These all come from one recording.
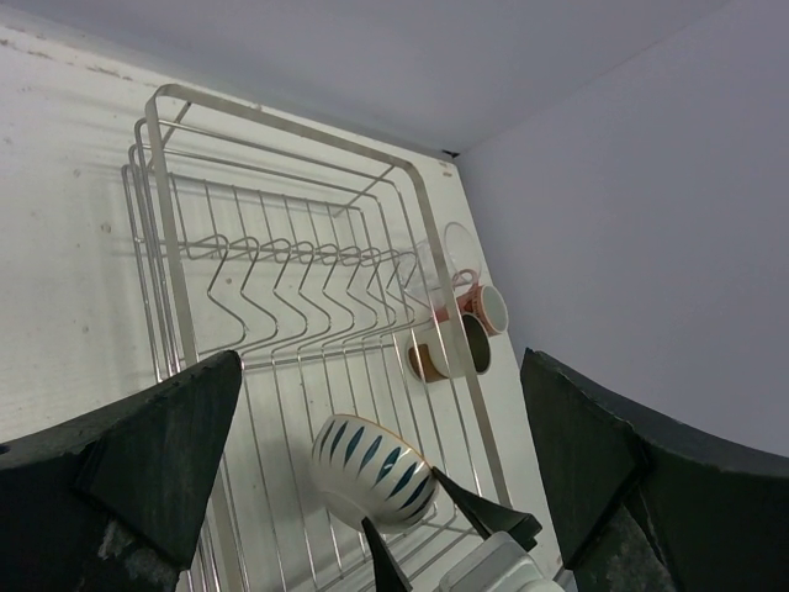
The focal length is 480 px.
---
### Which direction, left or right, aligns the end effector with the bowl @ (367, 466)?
left

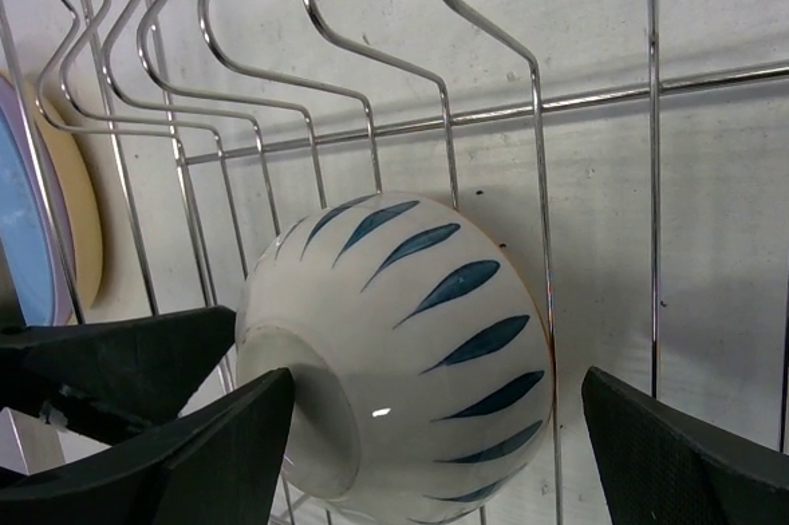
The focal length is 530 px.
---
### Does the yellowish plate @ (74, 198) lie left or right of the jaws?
left

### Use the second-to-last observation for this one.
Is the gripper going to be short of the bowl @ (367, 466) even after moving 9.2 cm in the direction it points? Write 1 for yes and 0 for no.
0

